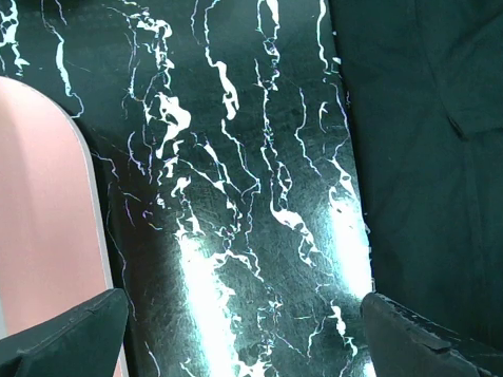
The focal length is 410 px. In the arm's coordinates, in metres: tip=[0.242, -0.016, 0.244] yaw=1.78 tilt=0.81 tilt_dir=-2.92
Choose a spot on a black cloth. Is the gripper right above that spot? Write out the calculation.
Black cloth: pixel (464, 81)
Going straight down, the gripper lands at: (248, 256)
Gap right in the picture ≈ 0.194 m
Gap up in the picture ≈ 0.161 m
Picture right, in the arm's axes = (cos(yaw), sin(yaw)) = (cos(1.78), sin(1.78)) = (-0.208, 0.978)
Picture up, in the arm's axes = (-sin(yaw), cos(yaw)) = (-0.978, -0.208)
Move = gap right * picture right + gap up * picture up = 0.194 * (-0.208, 0.978) + 0.161 * (-0.978, -0.208) = (-0.198, 0.156) m
New position = tip + move = (0.242, -0.016) + (-0.198, 0.156) = (0.044, 0.140) m
Length of the move = sqrt((-0.198)^2 + 0.156^2) = 0.252 m
Lined up (within 0.02 m)? 0.252 >= 0.02, so no
